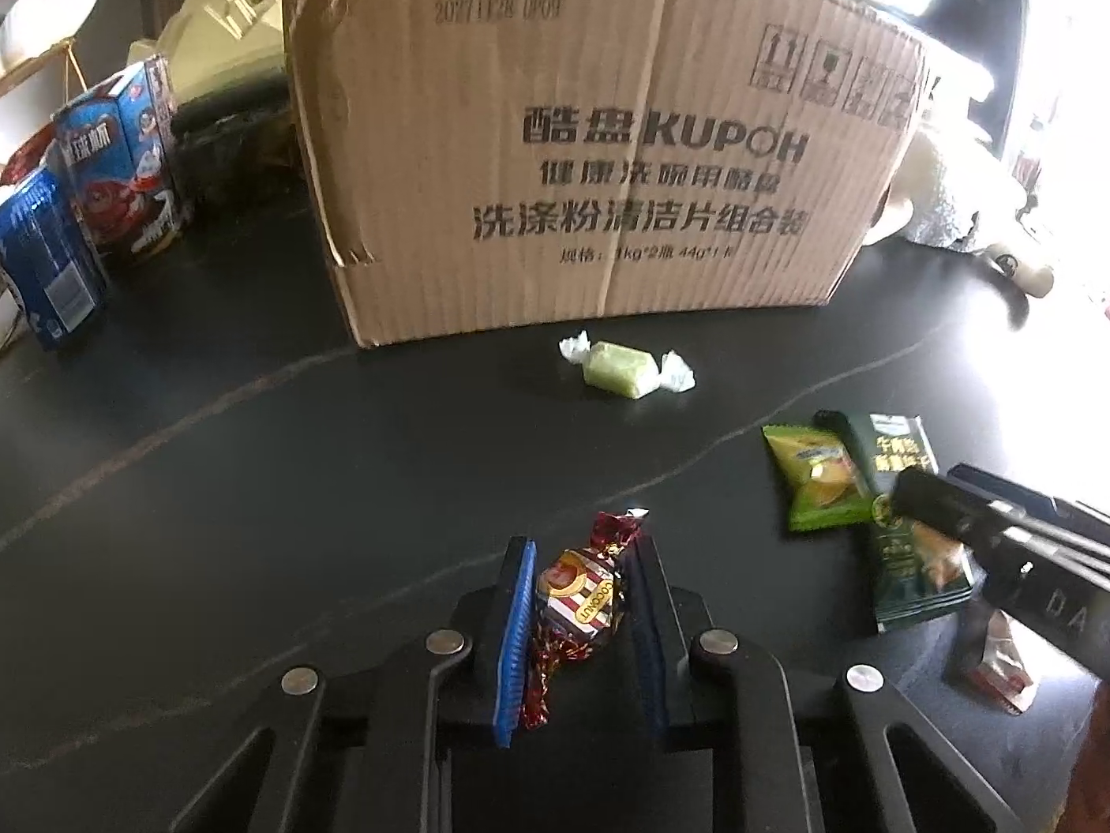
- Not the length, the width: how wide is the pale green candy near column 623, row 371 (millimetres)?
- 18 mm
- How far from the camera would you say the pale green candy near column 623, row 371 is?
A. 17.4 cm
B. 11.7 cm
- A
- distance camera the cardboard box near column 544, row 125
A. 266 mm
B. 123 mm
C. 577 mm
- B
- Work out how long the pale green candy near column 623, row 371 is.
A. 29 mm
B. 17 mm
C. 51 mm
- A
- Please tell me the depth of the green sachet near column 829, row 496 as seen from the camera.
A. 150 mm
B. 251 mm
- A
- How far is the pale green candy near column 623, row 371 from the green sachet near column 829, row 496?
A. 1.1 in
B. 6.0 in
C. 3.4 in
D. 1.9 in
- C
